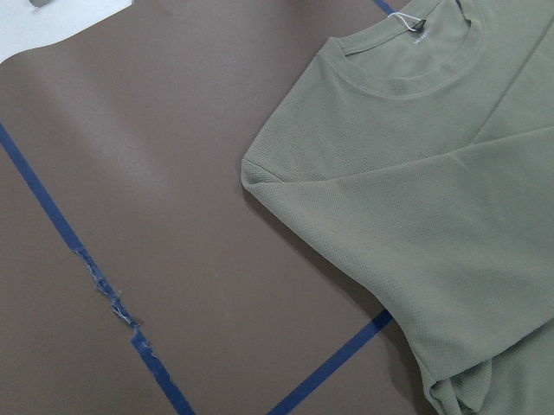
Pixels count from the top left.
[INFO] the spot at (165, 310) depth: 32.3 cm
[INFO] estimated depth of the spot at (399, 146): 38.3 cm
[INFO] camera distance the spot at (345, 99) minus the spot at (26, 296): 7.7 cm
[INFO] the spot at (142, 303) camera distance: 32.4 cm
[INFO] the spot at (32, 59) camera distance: 39.3 cm
